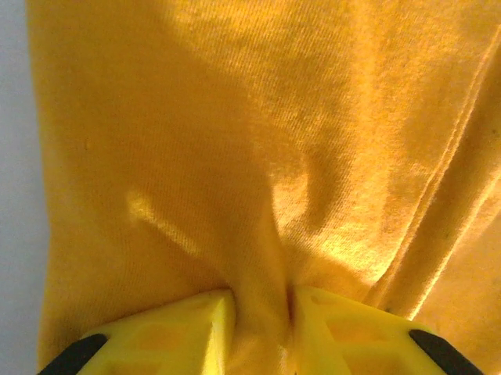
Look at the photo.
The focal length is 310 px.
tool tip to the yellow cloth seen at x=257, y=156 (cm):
5
